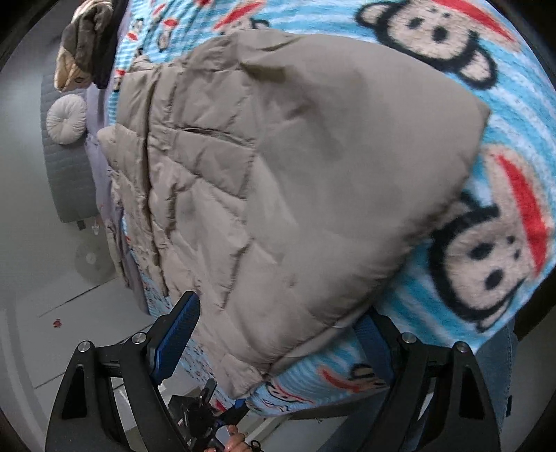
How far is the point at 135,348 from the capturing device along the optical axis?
62mm

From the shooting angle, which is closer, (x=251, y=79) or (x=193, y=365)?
(x=251, y=79)

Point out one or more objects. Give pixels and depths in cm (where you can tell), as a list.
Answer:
- round white cushion [66,120]
- blanket [487,250]
- pale floor [52,330]
- crumpled brown garment [83,41]
- jacket [295,173]: 9.3 cm

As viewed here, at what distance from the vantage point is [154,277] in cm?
48.1

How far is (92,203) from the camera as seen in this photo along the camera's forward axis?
136.9 centimetres

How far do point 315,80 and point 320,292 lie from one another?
0.090 metres

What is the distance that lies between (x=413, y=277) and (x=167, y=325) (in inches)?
4.32

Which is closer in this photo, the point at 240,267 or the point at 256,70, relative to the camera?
the point at 256,70

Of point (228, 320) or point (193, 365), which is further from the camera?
point (193, 365)

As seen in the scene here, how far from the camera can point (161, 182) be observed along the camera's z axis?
0.778 ft

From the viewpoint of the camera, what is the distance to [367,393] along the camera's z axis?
153mm

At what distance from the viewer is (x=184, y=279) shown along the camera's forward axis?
28.9cm

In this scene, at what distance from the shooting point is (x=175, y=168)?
202 millimetres

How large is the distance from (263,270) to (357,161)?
0.286ft

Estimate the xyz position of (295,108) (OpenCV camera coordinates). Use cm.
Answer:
(1.0, -5.7, 8.2)

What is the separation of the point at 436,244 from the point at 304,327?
0.082 meters

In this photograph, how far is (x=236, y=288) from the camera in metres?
0.159

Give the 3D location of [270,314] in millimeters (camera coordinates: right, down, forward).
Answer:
(-2, 50, 131)
